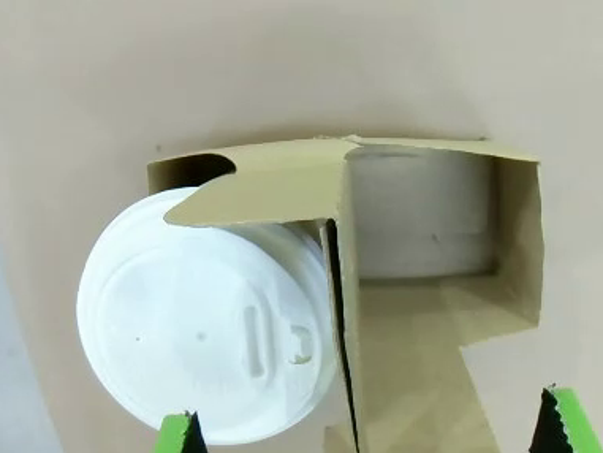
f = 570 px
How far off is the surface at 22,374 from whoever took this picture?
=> ~140.2 cm
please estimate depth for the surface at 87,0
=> ~33.3 cm
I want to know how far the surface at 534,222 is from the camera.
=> ~26.0 cm
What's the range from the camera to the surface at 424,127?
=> ~33.3 cm
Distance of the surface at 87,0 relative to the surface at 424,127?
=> ~22.7 cm
